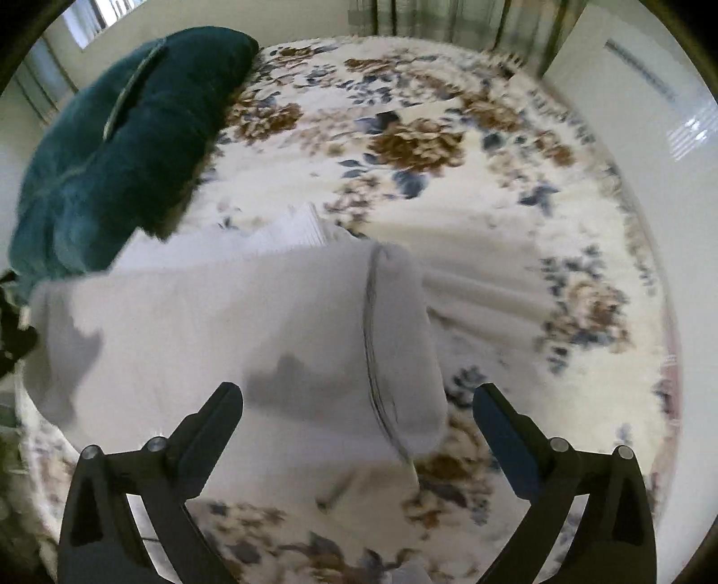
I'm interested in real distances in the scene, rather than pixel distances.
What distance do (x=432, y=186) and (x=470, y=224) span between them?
0.088m

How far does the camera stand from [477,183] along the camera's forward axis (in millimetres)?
409

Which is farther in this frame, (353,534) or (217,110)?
(217,110)

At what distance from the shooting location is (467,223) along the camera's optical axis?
38.3 cm

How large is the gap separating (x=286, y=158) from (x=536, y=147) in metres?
0.588

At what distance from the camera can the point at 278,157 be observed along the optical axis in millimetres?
425

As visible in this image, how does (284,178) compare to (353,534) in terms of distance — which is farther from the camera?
(284,178)

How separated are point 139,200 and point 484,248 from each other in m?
0.585

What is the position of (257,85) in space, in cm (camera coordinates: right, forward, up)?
(-22.6, 51.8, 57.7)

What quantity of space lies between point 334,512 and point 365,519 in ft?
0.133

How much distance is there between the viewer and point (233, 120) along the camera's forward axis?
47.0 cm

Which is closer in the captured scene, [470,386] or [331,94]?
[470,386]

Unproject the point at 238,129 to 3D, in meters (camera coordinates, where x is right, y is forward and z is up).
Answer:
(-0.221, 0.456, 0.369)

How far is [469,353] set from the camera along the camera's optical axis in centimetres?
32.7

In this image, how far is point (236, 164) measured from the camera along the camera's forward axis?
1.387ft

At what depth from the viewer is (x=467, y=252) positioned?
0.368 metres

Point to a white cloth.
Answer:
(296, 229)

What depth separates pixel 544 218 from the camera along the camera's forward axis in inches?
15.42
